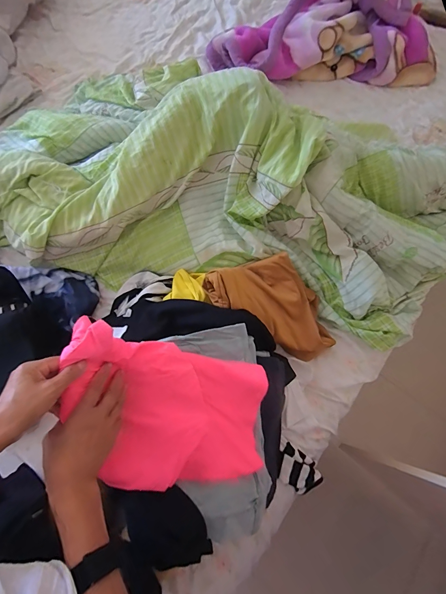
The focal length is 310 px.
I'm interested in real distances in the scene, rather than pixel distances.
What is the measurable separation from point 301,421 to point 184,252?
0.45m

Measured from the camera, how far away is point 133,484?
17.92 inches

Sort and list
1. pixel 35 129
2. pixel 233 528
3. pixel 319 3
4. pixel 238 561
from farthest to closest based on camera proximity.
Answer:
pixel 319 3
pixel 35 129
pixel 238 561
pixel 233 528

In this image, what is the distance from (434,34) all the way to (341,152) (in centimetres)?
85.5

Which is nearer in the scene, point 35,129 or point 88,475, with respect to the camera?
point 88,475

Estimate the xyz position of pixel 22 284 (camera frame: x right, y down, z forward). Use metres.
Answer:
(-0.446, -0.029, 0.677)

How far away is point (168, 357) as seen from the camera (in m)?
0.52

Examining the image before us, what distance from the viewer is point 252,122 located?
2.144 feet

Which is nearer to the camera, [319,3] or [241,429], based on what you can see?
[241,429]

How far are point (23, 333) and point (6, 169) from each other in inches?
15.13

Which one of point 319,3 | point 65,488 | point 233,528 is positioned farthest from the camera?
point 319,3

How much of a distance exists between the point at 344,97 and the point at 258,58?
0.30 meters

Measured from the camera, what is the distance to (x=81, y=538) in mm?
315

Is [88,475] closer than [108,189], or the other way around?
[88,475]

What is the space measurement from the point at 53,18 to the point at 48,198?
846 millimetres

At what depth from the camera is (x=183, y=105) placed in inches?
26.47

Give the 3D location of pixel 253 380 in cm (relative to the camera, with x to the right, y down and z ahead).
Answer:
(5.2, 14.5, 56.7)

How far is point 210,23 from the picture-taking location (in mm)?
1092

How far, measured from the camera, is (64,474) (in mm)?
345

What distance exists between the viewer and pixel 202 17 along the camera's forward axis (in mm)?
1094

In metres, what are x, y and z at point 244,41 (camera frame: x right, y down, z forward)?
(0.066, -0.802, 0.938)

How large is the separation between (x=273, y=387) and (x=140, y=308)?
0.33 m

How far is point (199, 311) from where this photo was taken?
658 mm
